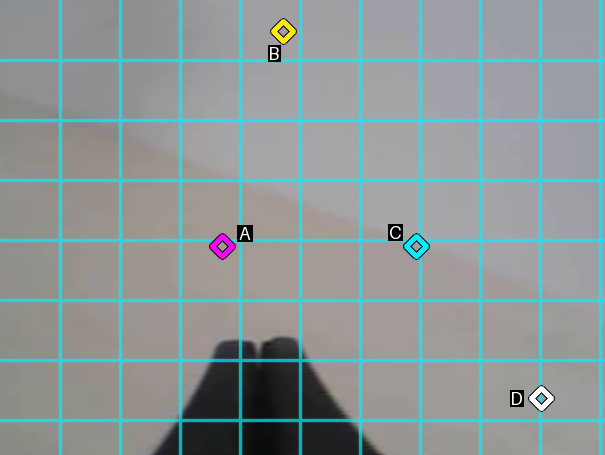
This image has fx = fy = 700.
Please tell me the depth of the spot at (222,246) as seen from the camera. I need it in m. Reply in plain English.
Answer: The range from the camera to the spot at (222,246) is 0.613 m.
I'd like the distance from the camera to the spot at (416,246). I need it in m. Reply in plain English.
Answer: Looking through the camera, the spot at (416,246) is about 0.726 m away.
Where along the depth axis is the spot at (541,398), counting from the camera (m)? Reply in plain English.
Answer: The spot at (541,398) sits 0.586 m from the camera.
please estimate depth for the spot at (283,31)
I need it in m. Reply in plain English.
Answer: Relative to the camera, the spot at (283,31) sits at a depth of 0.643 m.
